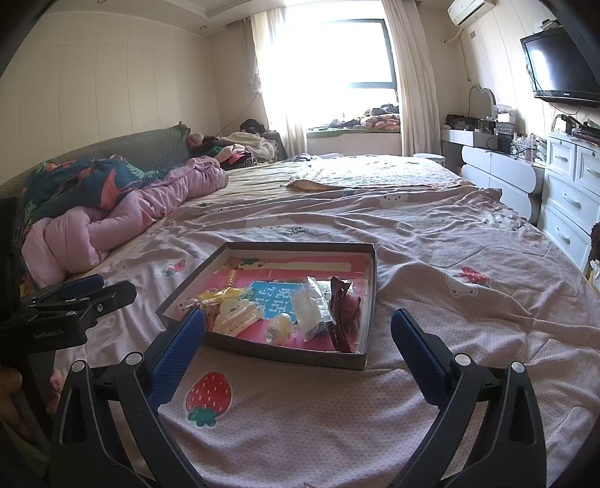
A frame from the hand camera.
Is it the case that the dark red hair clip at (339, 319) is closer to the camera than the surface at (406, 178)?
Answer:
yes
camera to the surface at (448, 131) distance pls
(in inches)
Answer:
about 77.1 in
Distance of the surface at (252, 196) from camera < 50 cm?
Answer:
no
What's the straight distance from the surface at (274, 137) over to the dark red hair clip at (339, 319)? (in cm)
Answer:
about 276.8 cm
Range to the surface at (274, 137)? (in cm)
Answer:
about 260.6 cm
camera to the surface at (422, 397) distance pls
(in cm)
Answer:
about 16.4 cm
